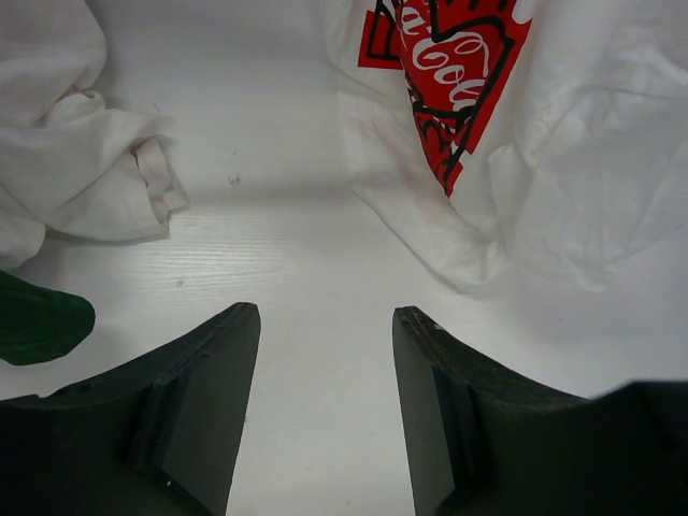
The depth of the spot at pixel (305,128) is 0.54 m.
A string stretched from the spot at pixel (443,253) to the spot at pixel (26,109) would measure 0.46 m.
Relative to the camera, the spot at pixel (568,435) sits at a depth of 0.04 m.
The distance from the camera to the spot at pixel (221,75) exceeds that to the spot at pixel (26,109) by 0.16 m.
The spot at pixel (484,327) sits 0.53 m from the camera.
The spot at pixel (306,63) is at a depth of 0.57 m.
Looking through the camera, the spot at pixel (443,253) is about 0.54 m away.
Taking depth into account, the spot at pixel (484,327) and the spot at pixel (305,128) are 0.34 m apart.
